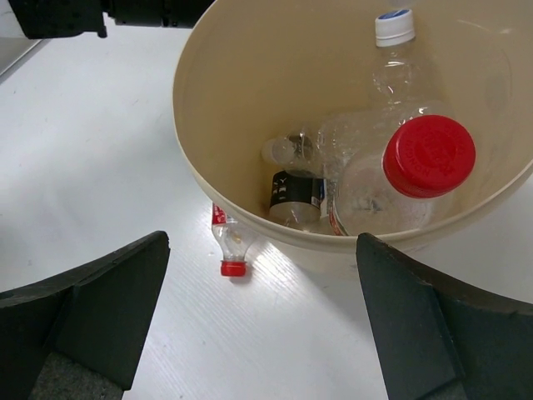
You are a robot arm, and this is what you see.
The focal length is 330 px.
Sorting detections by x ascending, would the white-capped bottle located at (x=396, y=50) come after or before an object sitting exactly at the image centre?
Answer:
after
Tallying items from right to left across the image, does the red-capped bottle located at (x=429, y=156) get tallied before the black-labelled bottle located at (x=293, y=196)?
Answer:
yes
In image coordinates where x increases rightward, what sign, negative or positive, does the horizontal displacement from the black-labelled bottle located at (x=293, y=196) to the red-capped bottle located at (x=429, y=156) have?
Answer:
positive
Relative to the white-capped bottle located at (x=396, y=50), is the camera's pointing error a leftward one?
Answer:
yes
